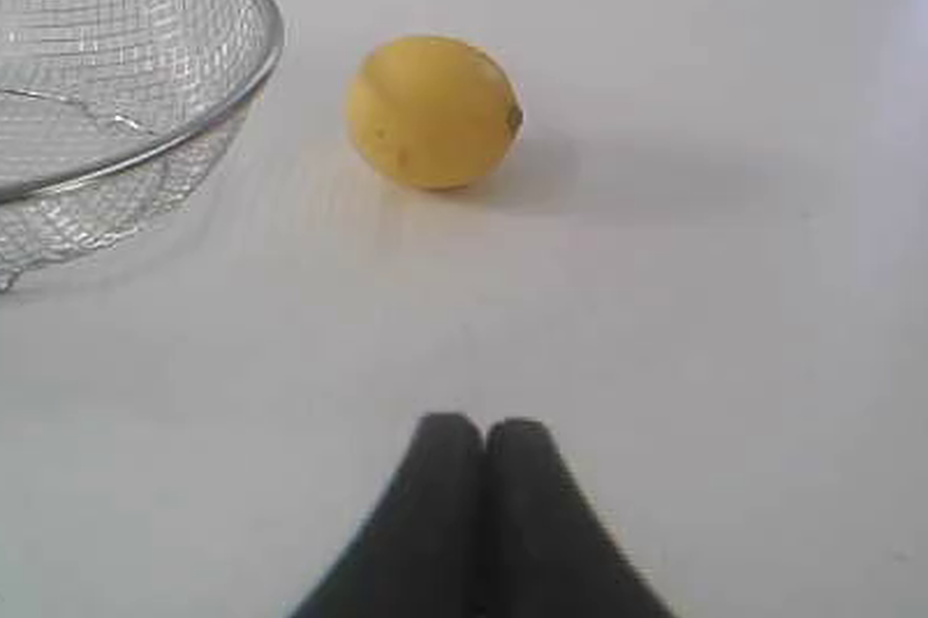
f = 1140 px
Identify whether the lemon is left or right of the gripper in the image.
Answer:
Left, I think.
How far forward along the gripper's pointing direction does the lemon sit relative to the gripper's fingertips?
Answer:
Something like 301 millimetres.
